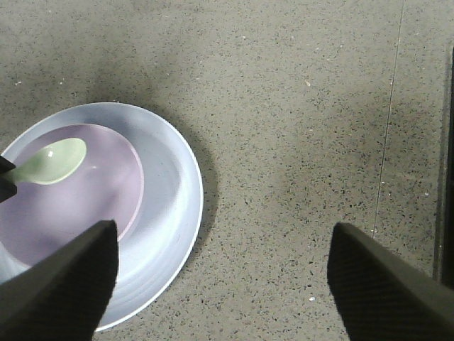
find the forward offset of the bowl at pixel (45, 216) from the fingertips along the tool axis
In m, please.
0.200 m
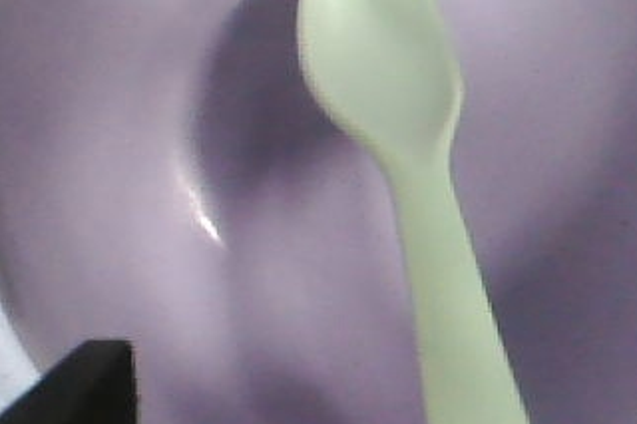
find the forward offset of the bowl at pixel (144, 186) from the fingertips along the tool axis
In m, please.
0.068 m
